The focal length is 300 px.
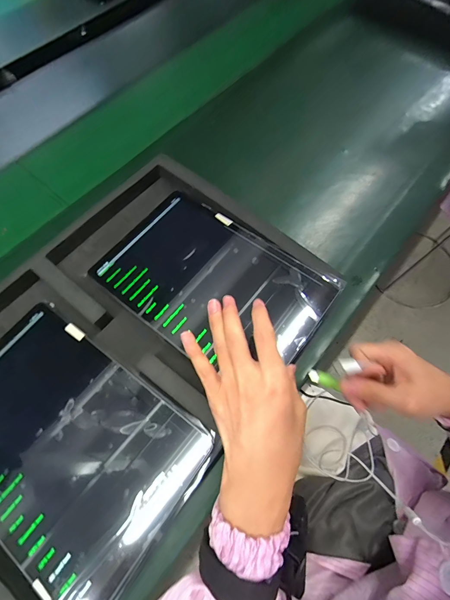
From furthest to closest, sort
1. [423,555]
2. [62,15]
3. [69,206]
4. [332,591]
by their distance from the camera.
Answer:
1. [62,15]
2. [69,206]
3. [332,591]
4. [423,555]

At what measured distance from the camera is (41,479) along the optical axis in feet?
0.871

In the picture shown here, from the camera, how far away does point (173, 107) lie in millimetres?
517

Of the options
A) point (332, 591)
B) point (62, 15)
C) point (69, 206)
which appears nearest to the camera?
point (332, 591)

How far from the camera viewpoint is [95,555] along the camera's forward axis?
0.241 m

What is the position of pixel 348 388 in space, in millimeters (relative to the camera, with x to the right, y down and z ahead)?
(122, 87, 291)

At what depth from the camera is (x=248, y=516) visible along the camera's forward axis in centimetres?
21.1

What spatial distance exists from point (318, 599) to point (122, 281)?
43.1 cm

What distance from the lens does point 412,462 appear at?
42.4 centimetres

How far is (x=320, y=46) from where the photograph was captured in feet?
2.744

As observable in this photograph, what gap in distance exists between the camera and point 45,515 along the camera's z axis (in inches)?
10.05

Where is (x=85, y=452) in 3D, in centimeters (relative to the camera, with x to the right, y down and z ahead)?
(-12.9, 14.0, 27.3)

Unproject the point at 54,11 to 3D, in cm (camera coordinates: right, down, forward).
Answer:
(-39.6, -66.8, 68.5)

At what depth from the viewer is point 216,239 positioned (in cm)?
37.7

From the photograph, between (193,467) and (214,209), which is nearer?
(193,467)

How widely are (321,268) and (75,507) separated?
33.8cm

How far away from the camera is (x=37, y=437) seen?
28.0 centimetres

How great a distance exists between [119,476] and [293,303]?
23.9 centimetres

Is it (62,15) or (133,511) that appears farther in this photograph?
(62,15)

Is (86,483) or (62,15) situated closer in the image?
(86,483)

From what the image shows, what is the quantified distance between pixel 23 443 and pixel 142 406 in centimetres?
11.3

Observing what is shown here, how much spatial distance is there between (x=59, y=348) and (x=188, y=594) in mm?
242

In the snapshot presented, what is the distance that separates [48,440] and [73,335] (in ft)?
0.341
